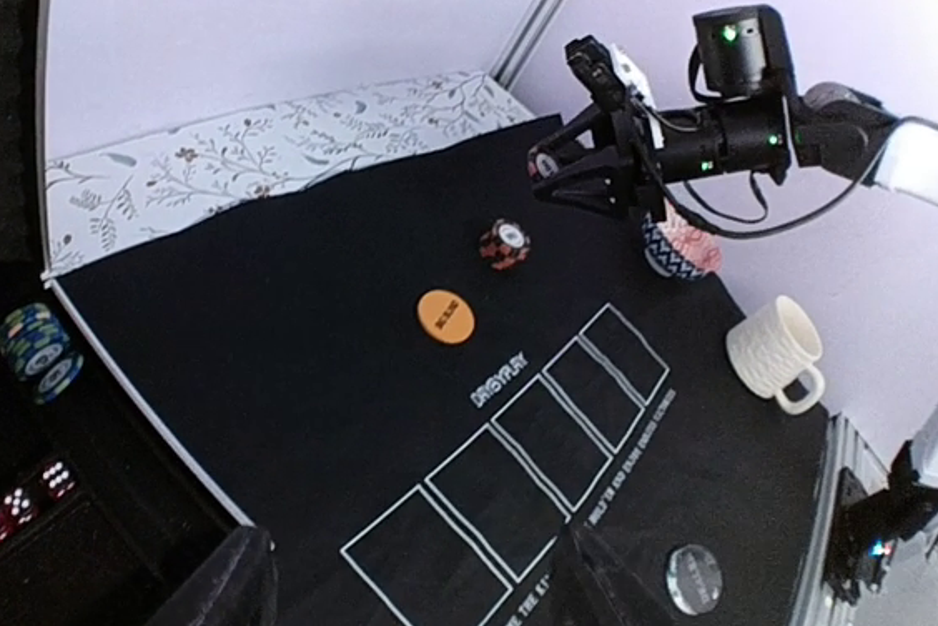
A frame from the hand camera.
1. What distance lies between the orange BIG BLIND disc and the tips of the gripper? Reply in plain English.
It's 35.8 cm.
